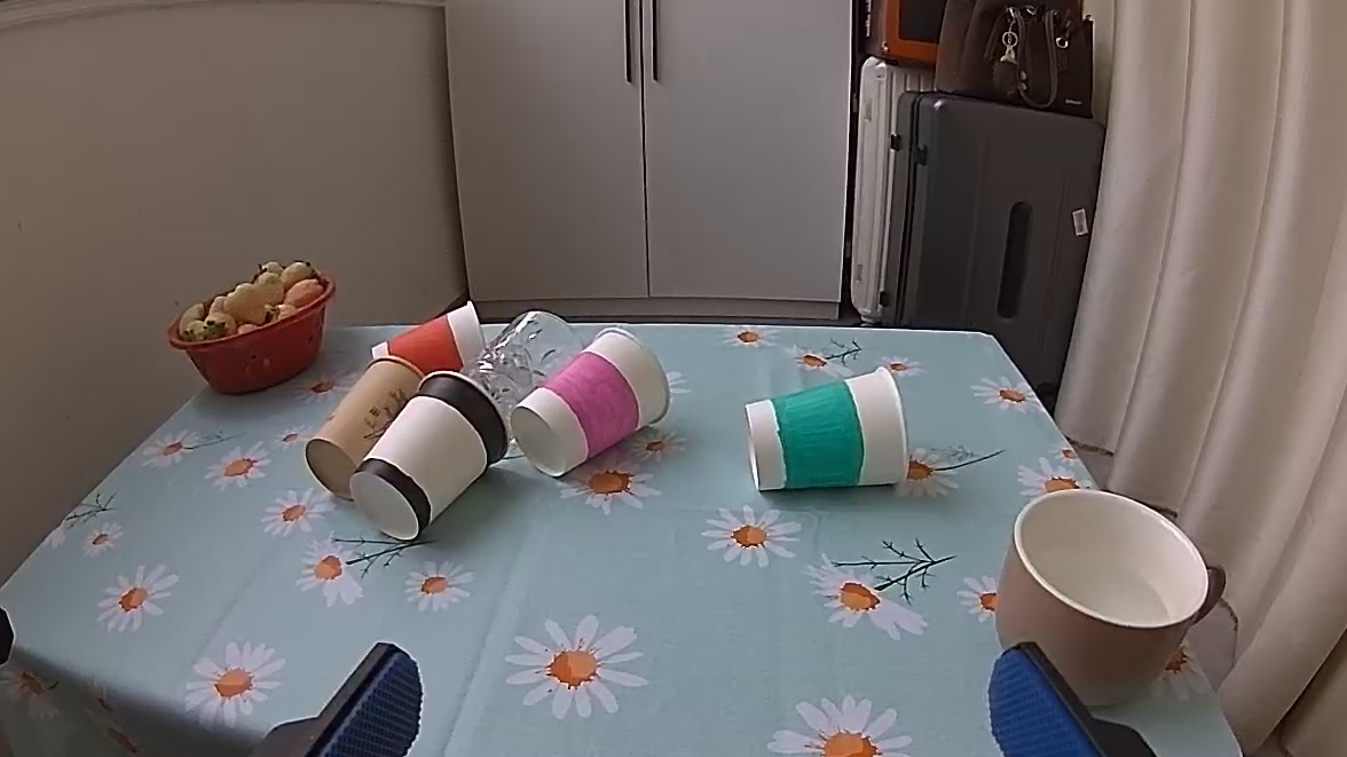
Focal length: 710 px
Measured along its longest side, the teal-banded cup @ column 830, row 434 is about 9.2 centimeters.
Edge to edge, the teal-banded cup @ column 830, row 434 spans 6.1 centimeters.
Between the beige cup @ column 1104, row 584 and the brown paper cup @ column 340, row 444, the lens is nearest to the beige cup.
